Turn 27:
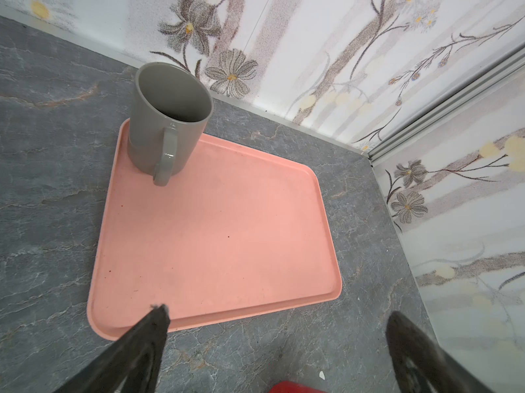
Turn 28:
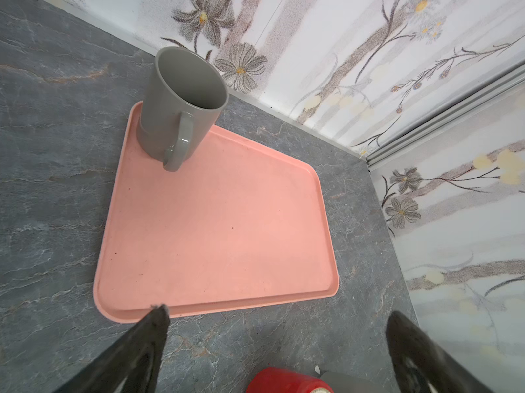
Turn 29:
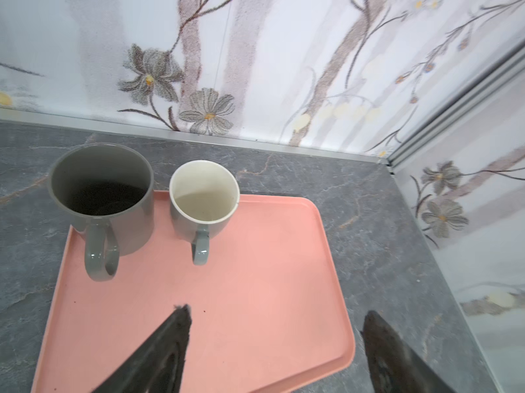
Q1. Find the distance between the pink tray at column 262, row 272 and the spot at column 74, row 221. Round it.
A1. 0.24 meters

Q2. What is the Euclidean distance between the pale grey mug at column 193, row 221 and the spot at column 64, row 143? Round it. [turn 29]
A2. 0.25 meters

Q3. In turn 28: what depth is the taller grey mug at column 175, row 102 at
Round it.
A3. 0.23 meters

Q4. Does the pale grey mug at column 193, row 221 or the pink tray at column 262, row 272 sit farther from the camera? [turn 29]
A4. The pink tray

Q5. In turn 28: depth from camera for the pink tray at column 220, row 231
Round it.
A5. 0.32 meters

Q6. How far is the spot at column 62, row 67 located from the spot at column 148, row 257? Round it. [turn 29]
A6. 0.28 meters

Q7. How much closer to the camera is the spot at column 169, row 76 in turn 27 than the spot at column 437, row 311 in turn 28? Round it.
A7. 0.35 meters

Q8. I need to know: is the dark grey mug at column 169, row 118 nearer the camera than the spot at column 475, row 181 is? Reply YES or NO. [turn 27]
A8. YES

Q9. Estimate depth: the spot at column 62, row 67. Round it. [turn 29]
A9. 0.32 meters

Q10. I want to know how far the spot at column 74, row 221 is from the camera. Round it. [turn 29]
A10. 0.21 meters

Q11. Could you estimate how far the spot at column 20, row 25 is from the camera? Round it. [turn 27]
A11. 0.31 meters

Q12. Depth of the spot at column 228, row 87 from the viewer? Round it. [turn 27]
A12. 0.49 meters

